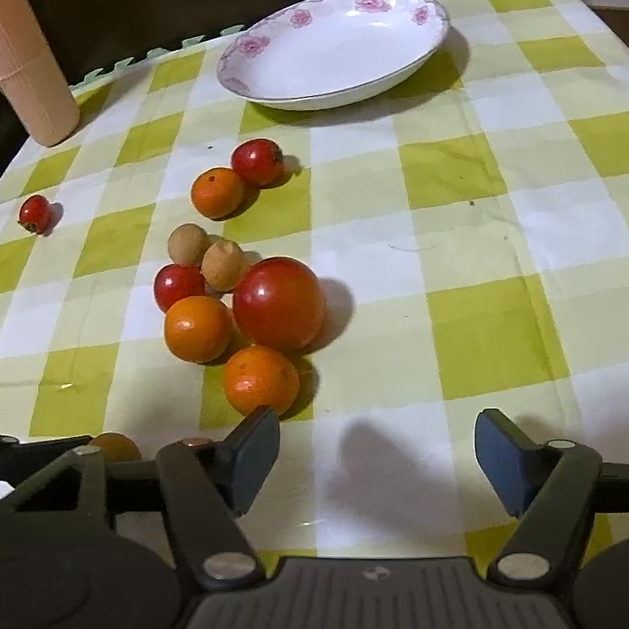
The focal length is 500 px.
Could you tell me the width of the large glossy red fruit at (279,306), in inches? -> Approx. 1.6 in.
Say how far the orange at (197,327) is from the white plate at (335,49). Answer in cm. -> Approx. 27.9 cm.
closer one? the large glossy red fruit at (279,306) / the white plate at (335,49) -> The large glossy red fruit.
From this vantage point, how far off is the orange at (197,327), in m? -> Approx. 0.220 m.
